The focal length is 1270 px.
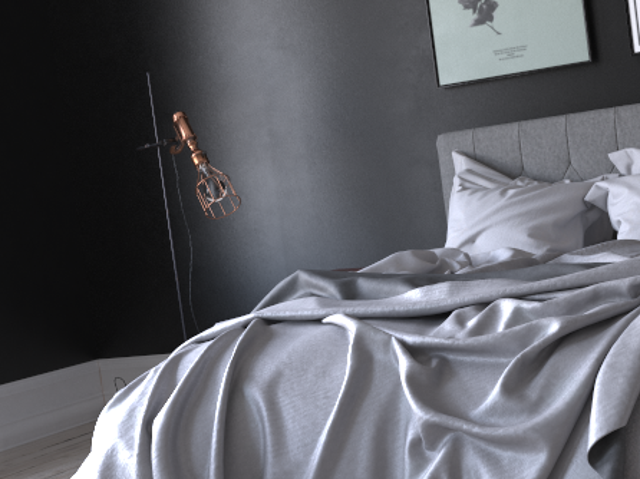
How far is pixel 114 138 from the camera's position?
717 centimetres

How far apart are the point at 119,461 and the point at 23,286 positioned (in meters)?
3.41

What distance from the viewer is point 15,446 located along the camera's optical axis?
6.67 metres

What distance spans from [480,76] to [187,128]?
1408 mm

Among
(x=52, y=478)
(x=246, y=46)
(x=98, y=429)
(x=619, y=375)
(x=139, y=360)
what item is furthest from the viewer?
(x=139, y=360)

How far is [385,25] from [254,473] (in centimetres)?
333

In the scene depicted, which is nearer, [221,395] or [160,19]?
[221,395]

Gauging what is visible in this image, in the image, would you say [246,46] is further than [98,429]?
Yes

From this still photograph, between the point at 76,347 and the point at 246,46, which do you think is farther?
the point at 76,347

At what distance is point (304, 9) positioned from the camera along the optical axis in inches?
257

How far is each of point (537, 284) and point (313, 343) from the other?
669mm

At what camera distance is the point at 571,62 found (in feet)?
19.1

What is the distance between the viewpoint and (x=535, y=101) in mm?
5968

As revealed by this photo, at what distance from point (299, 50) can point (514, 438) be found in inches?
151

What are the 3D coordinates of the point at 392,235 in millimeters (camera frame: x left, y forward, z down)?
(-367, 6395, -18)

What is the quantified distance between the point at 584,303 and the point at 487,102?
290 cm

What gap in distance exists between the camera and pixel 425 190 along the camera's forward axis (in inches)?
247

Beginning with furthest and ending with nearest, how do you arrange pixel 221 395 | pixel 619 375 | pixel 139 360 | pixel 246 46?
1. pixel 139 360
2. pixel 246 46
3. pixel 221 395
4. pixel 619 375

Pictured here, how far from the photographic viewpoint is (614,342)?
3.11 m

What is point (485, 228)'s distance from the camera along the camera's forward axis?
5345mm

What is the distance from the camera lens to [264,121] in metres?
6.70

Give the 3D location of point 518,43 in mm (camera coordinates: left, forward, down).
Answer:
(-934, 5935, -920)

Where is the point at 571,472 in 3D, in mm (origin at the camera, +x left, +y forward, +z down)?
(-604, 3008, 560)
